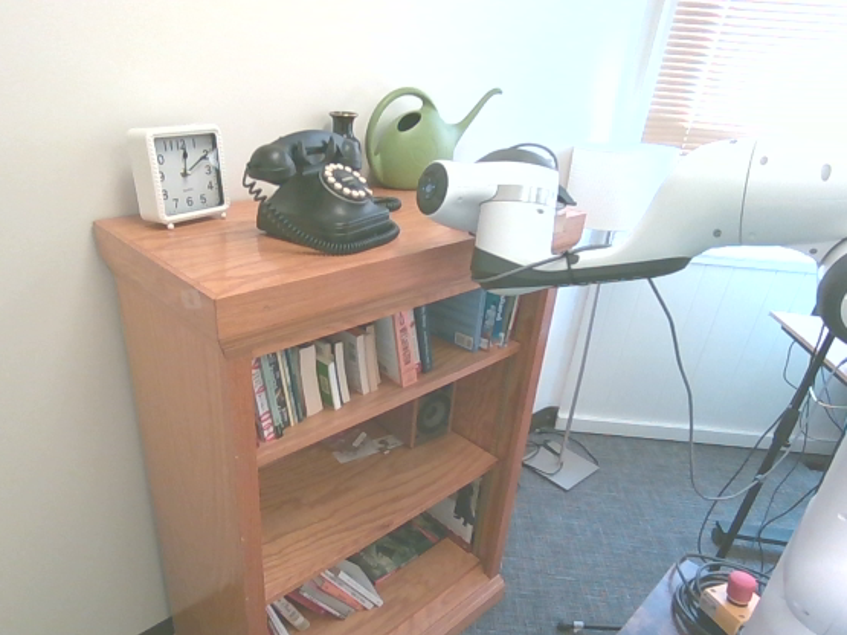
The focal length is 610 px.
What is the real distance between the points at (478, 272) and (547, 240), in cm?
9.3
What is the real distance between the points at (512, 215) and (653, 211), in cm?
16.2
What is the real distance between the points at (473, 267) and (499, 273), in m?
0.042
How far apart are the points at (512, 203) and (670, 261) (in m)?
0.196
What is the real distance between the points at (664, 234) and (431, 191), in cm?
29.3
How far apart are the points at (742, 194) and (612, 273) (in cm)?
14.8
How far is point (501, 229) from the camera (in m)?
0.767
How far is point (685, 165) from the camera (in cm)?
64.4
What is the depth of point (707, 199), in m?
0.626
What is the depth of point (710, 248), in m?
0.665
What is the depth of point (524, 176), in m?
0.752
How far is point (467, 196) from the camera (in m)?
0.785
